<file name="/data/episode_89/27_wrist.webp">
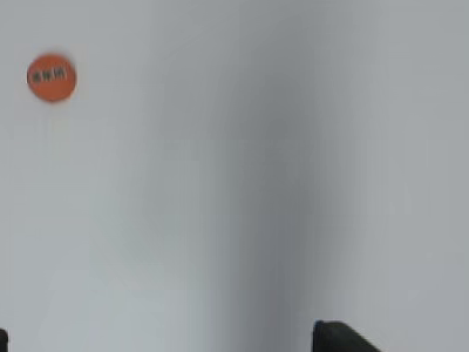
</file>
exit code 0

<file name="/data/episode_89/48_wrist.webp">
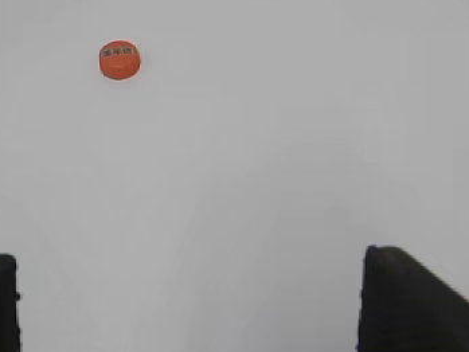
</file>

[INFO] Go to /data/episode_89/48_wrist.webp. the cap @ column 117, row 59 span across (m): 0.030
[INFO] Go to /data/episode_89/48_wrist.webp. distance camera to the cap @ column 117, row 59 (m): 0.478
